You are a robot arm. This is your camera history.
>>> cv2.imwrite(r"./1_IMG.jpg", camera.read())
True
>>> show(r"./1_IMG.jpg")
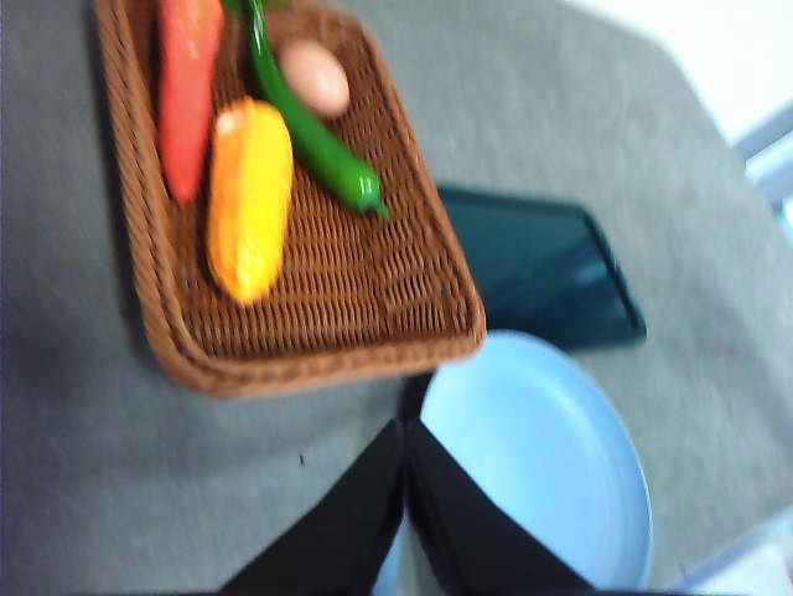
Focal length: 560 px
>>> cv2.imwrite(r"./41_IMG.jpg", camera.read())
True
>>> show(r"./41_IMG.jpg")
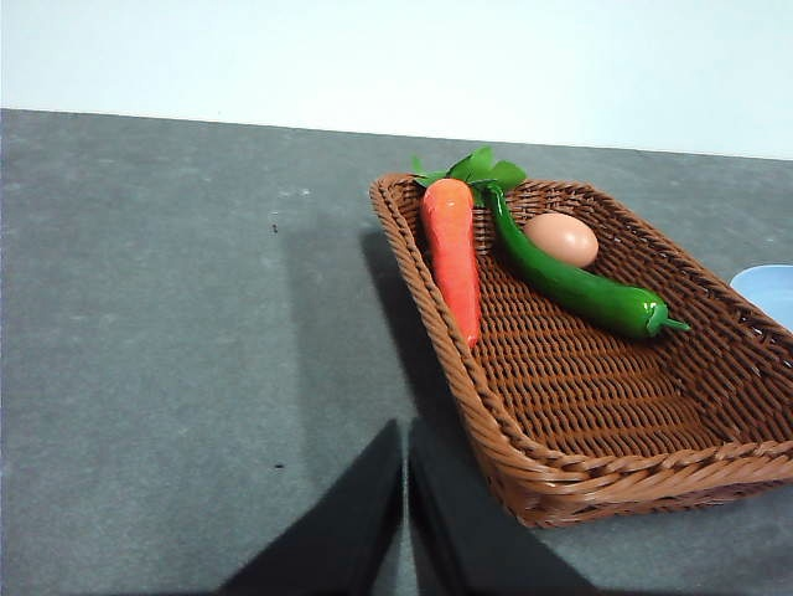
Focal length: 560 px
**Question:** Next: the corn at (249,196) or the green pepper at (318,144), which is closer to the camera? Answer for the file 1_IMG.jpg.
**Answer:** The corn

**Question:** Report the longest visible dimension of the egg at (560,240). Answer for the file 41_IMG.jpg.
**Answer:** 5.6 centimetres

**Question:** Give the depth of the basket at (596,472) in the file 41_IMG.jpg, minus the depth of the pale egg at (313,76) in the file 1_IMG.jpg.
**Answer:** -20.5 centimetres

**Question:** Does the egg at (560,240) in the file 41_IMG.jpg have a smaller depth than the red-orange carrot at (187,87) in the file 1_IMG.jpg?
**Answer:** No

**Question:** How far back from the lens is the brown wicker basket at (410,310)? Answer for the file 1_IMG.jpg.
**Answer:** 37.2 centimetres

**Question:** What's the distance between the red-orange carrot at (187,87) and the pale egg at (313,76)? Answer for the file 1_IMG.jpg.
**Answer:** 10.1 centimetres

